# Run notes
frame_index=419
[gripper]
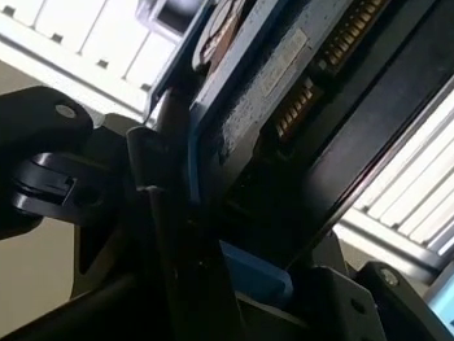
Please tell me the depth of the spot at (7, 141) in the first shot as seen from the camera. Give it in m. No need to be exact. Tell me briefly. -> Looks like 0.09 m.
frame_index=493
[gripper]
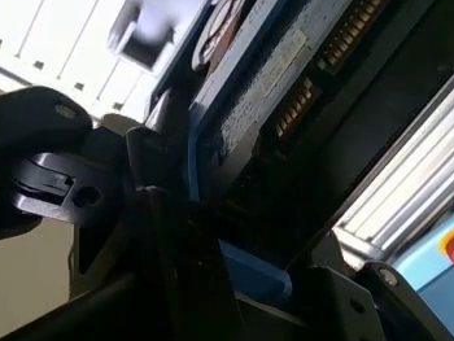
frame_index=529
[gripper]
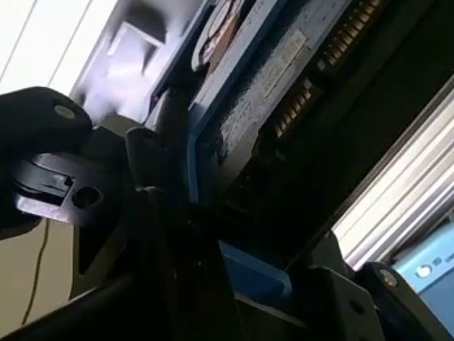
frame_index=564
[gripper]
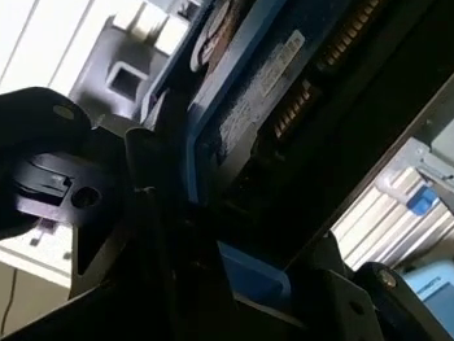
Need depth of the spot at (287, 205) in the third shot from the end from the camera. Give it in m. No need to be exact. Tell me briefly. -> Depth: 0.11 m.
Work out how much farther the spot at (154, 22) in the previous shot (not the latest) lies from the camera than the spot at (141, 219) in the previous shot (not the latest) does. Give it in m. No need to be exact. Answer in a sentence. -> The gap is 0.33 m.
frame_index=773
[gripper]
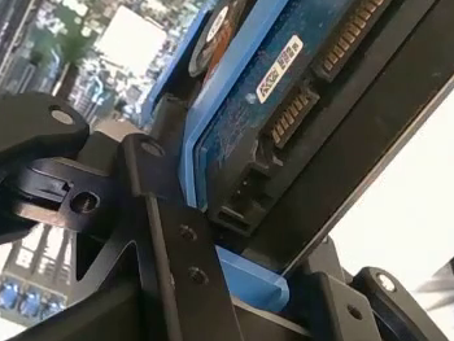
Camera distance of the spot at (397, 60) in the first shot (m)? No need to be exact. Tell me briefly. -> Roughly 0.10 m.
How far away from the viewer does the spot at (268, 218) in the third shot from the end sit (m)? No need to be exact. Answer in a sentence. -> I'd estimate 0.11 m.
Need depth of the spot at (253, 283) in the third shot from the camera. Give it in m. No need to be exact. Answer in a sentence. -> I'd estimate 0.11 m.
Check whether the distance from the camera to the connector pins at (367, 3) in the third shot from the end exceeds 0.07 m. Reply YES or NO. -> YES
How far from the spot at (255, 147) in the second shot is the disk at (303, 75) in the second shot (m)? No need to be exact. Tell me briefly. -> Best guess: 0.02 m.
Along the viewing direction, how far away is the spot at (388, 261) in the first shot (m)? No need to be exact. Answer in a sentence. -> It's roughly 0.53 m from the lens.
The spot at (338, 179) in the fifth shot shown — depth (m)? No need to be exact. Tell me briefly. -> Somewhere near 0.10 m.
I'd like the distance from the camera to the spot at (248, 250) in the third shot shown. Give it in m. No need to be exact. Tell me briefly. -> Around 0.11 m.
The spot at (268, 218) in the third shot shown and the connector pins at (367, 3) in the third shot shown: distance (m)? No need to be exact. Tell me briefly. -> About 0.05 m apart.
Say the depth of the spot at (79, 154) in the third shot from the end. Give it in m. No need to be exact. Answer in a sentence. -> The spot at (79, 154) in the third shot from the end sits about 0.11 m away.
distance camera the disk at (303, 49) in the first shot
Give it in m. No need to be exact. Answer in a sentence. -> I'd say 0.11 m.
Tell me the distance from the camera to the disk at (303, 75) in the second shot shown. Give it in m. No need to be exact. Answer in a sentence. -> Its depth is about 0.11 m.
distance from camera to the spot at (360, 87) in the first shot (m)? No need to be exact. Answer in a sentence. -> Its depth is about 0.10 m.
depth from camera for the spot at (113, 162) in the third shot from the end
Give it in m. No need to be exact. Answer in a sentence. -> The depth is 0.11 m.
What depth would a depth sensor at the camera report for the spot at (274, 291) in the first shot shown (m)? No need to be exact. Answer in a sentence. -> I'd say 0.11 m.
